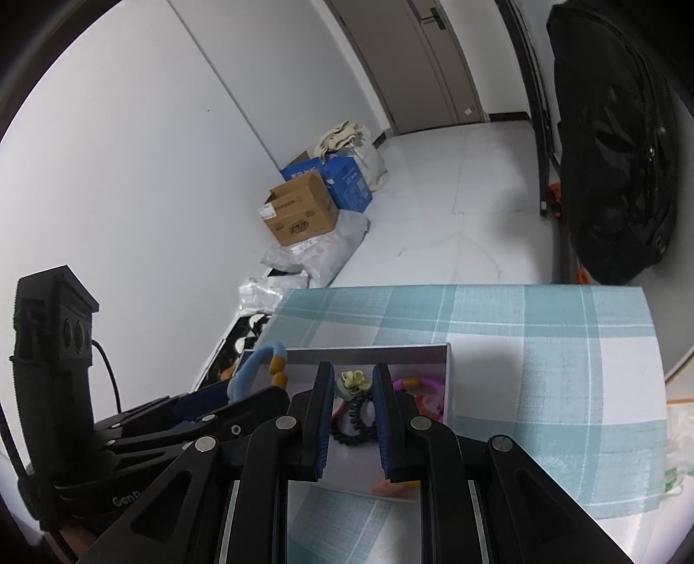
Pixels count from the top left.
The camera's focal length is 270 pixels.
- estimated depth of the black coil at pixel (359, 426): 18.8 cm.
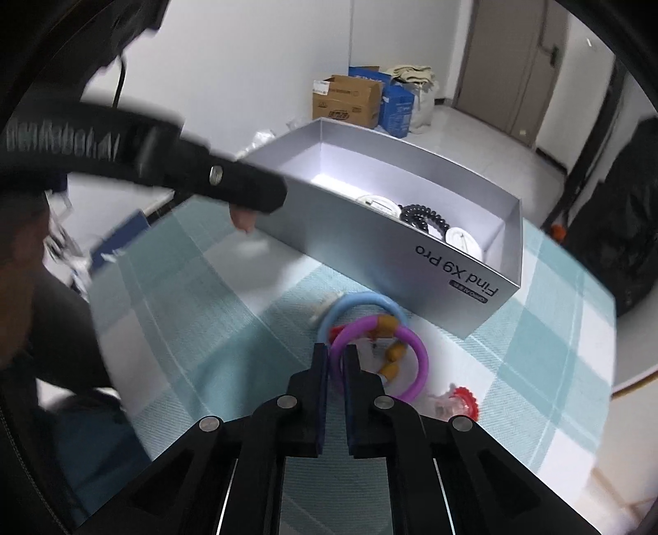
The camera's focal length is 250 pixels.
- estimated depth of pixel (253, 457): 5.1 cm.
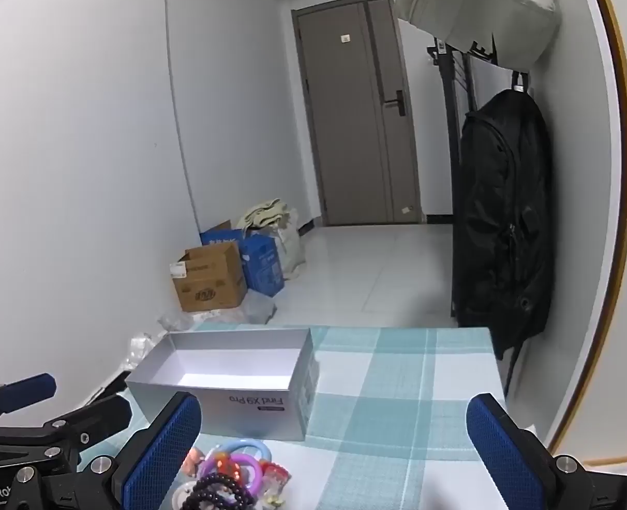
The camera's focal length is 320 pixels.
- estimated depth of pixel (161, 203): 124.6 cm.
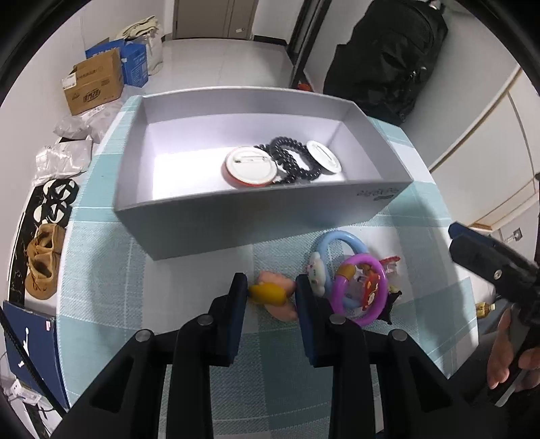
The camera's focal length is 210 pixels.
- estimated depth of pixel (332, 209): 12.5 cm.
